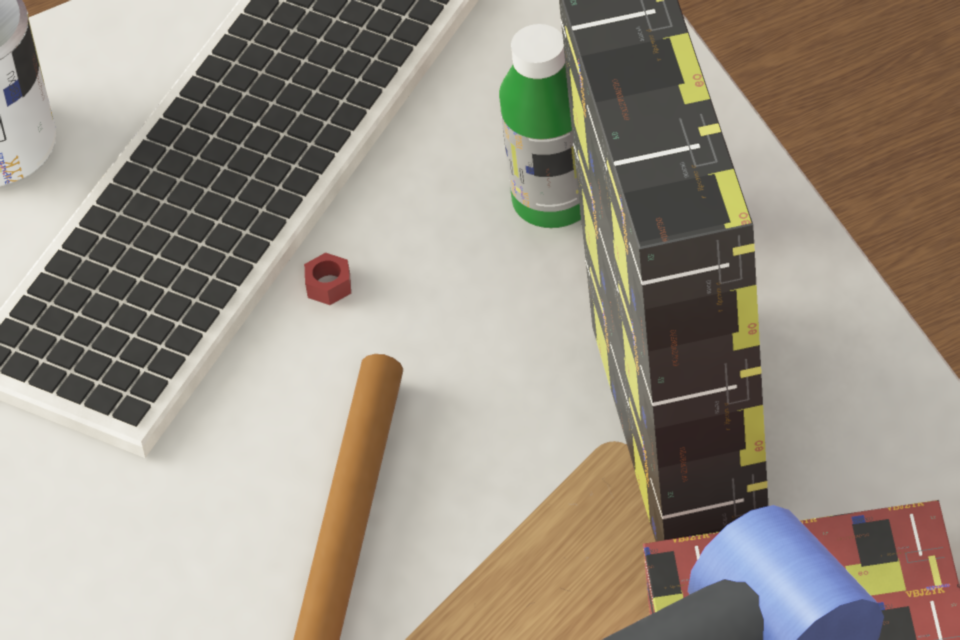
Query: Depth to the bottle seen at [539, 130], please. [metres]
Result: around 2.39 m
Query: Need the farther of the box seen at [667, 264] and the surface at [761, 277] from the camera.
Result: the surface at [761, 277]
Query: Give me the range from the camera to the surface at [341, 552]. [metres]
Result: around 2.29 m
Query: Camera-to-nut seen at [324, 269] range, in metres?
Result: around 2.44 m
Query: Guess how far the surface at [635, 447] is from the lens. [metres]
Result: around 2.30 m
